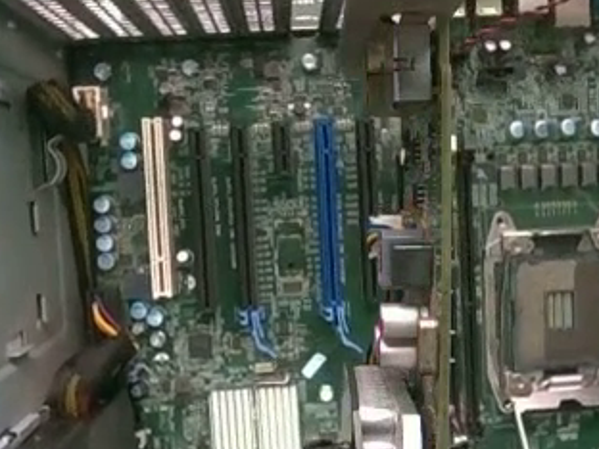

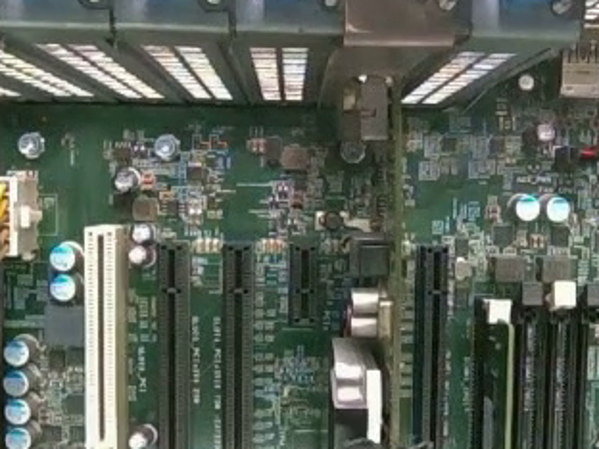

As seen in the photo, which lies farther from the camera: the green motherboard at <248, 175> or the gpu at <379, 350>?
green motherboard
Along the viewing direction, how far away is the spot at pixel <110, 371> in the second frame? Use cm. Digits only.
23.3
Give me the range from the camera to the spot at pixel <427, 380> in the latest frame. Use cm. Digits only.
23.9
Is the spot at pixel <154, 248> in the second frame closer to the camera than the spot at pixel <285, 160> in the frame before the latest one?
Yes.
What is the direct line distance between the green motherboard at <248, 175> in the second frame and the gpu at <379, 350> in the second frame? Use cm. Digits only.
8.0
